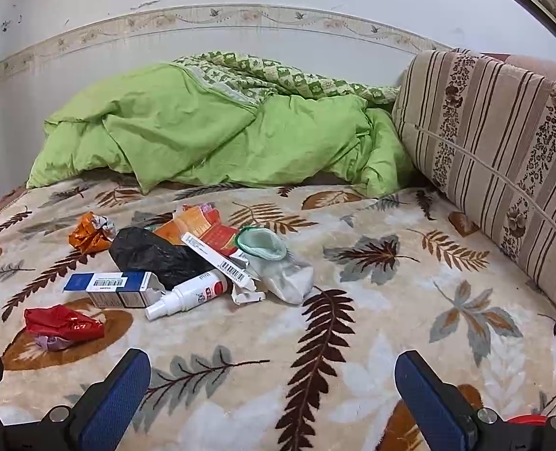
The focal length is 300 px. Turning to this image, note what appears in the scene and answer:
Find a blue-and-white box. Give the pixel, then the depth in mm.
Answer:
[110,289], 278 mm

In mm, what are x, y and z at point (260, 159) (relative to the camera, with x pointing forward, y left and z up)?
(720, 43, 166)

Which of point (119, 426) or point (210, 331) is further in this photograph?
point (210, 331)

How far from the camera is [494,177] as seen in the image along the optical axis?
46.7 cm

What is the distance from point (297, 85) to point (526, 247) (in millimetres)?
748

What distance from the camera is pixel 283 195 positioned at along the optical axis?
2.186 feet

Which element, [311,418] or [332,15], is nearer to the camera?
[311,418]

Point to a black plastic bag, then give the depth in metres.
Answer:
(154, 250), 0.311 metres

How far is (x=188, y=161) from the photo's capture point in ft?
2.20

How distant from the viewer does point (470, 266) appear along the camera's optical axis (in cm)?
42.6

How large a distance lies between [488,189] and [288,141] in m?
0.48

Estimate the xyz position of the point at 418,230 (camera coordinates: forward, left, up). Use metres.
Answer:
(0.534, -0.275, -0.002)

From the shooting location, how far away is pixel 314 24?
2.944 ft

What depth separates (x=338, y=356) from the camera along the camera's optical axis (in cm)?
25.1

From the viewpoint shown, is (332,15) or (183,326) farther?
(332,15)

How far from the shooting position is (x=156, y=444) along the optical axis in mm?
160

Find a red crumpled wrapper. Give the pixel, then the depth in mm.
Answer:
(62, 320), 226 mm

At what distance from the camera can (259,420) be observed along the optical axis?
191 millimetres

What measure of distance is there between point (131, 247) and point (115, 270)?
0.09 meters

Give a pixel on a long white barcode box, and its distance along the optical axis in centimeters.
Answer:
(216,257), 32.9 centimeters

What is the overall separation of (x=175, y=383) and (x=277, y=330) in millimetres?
115

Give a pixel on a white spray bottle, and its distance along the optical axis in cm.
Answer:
(192, 295), 30.3 cm

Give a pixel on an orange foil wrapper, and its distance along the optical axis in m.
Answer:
[88,233], 0.384 m
